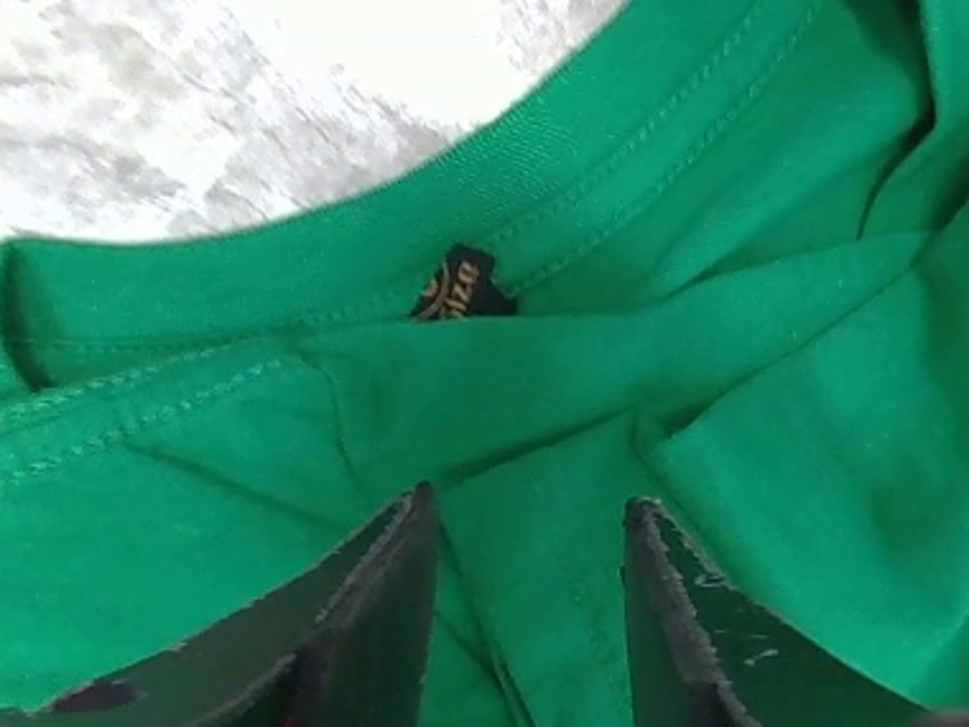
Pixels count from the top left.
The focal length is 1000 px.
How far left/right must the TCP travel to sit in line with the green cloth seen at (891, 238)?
Right by 2.4 inches.
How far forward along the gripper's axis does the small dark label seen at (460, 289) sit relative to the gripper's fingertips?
1.3 inches.
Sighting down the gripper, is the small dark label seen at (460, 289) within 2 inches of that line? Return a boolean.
True
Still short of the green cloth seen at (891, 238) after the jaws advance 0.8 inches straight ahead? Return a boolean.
True
